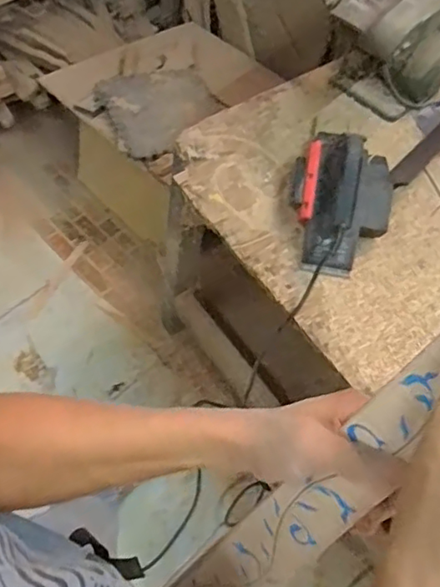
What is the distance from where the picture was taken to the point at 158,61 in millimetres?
1621

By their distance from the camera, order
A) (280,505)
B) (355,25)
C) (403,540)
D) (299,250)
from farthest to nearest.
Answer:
(299,250), (355,25), (280,505), (403,540)

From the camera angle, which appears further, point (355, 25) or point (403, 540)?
point (355, 25)

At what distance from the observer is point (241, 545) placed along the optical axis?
49.3 centimetres

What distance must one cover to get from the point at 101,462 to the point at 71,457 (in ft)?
0.07

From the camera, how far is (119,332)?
1550 mm

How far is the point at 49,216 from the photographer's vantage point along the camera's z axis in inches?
67.59

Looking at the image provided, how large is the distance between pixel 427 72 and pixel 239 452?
2.795ft

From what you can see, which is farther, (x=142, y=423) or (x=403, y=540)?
(x=142, y=423)

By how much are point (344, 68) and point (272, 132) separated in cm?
20.0

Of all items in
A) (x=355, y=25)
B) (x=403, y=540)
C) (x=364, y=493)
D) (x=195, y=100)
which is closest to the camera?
(x=403, y=540)

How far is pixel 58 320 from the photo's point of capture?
1.55 metres

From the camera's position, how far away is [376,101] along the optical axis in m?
1.08

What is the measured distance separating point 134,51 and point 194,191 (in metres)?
0.93

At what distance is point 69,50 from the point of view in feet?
5.57

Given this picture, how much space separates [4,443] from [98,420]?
0.07 meters

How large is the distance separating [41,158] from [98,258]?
41.8 cm

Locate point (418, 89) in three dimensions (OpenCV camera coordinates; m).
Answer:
(0.360, -0.374, 1.040)

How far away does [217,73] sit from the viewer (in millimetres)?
1688

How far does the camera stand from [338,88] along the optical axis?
1104 millimetres

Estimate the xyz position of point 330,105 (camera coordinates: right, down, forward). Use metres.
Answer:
(0.207, -0.358, 1.074)

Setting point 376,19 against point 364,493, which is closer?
point 364,493

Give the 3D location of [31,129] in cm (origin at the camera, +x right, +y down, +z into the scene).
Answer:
(-62.4, -54.4, 182.6)
